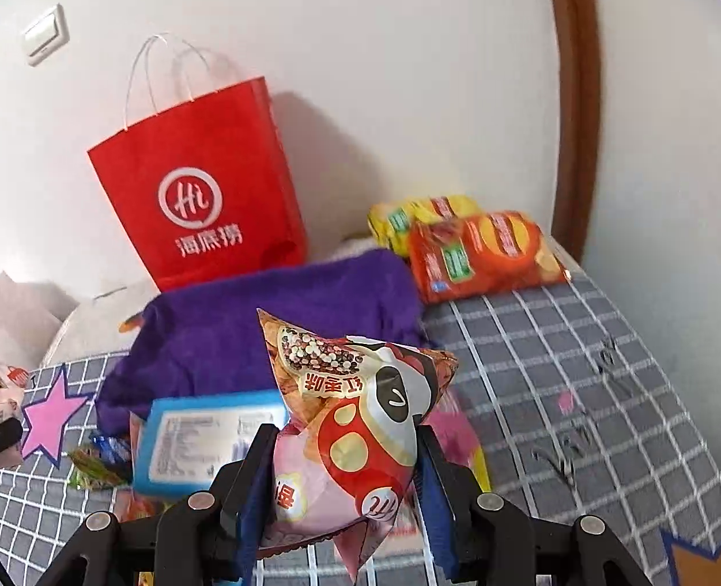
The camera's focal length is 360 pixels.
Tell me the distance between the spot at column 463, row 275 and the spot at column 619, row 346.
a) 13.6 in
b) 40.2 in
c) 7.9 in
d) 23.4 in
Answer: c)
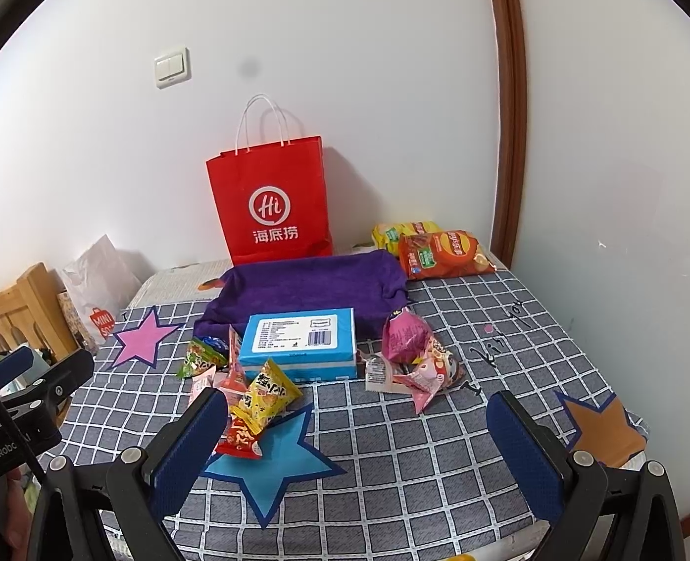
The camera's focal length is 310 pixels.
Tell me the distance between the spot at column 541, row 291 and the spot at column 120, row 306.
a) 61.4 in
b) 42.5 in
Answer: b)
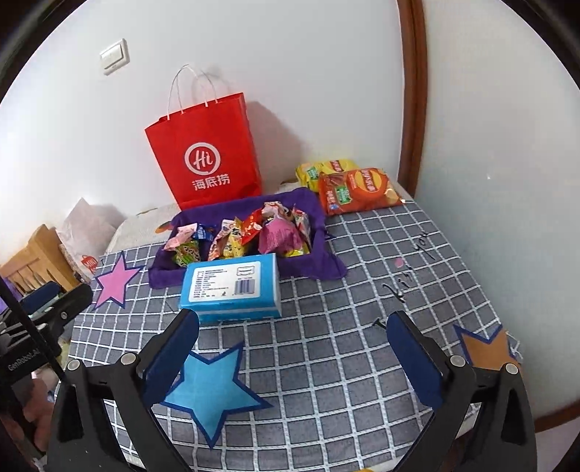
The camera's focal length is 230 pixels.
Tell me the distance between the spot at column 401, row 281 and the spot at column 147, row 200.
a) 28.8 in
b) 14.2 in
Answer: a)
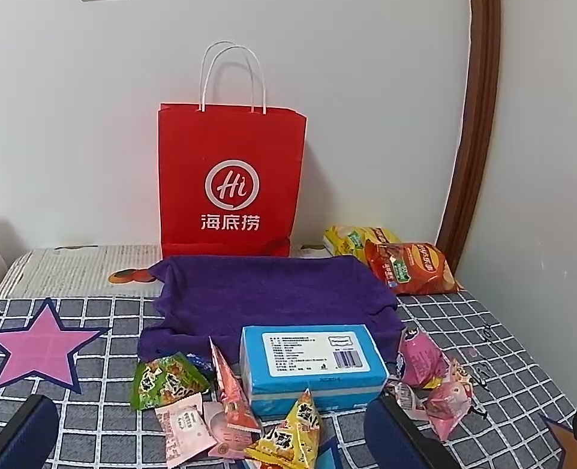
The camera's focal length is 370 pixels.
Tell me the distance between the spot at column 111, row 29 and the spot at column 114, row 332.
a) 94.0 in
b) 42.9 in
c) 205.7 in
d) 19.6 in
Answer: d)
